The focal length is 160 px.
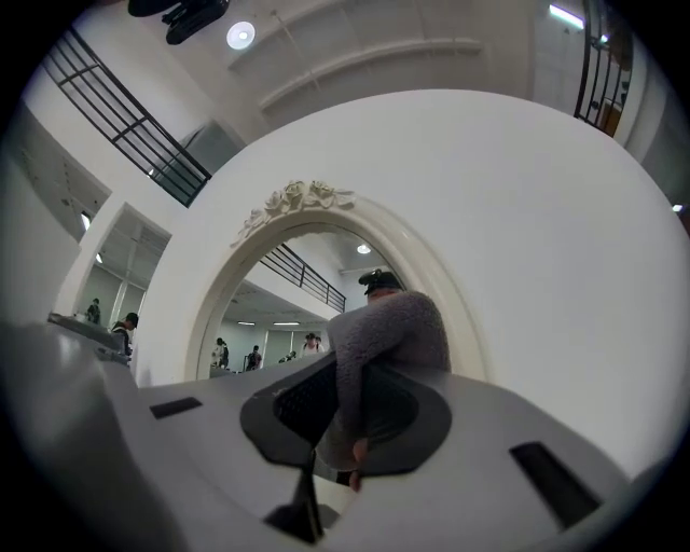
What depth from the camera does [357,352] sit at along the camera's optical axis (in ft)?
0.29

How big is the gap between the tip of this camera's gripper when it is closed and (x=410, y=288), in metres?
0.09

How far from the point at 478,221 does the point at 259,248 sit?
40.1cm

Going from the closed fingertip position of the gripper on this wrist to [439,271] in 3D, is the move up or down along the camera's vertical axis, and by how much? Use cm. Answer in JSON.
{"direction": "up", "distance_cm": 5.6}

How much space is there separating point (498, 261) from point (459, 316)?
0.232 feet

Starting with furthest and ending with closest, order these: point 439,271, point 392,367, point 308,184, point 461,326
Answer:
1. point 308,184
2. point 439,271
3. point 461,326
4. point 392,367

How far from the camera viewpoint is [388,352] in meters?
0.09

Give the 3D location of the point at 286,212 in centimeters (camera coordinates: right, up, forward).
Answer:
(-11.9, 12.0, 29.8)

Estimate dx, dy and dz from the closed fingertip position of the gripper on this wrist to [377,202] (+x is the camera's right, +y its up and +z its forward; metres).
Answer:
(0.050, 0.154, 0.109)

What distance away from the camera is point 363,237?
0.23m

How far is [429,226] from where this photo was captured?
0.559 feet

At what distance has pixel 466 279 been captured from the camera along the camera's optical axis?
0.13 meters

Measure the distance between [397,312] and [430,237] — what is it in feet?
0.37

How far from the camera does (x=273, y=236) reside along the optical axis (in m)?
0.34

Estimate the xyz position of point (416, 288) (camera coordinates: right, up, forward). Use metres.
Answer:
(0.066, -0.013, 0.148)

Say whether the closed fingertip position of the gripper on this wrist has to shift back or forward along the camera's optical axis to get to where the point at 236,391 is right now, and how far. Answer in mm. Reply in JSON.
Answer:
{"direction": "back", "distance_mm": 58}

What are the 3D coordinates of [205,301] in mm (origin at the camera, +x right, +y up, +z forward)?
(-323, -62, 302)

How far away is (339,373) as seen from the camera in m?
0.09

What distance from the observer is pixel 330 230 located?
0.975 feet

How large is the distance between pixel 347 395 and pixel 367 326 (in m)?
0.05

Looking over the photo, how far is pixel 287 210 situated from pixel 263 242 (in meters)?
0.10

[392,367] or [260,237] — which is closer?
[392,367]

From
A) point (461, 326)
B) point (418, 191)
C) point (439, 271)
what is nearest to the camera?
point (461, 326)

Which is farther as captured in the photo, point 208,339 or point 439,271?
point 208,339

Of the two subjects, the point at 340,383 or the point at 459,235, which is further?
the point at 459,235

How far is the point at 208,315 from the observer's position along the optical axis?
308mm

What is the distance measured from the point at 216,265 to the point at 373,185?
0.39 meters
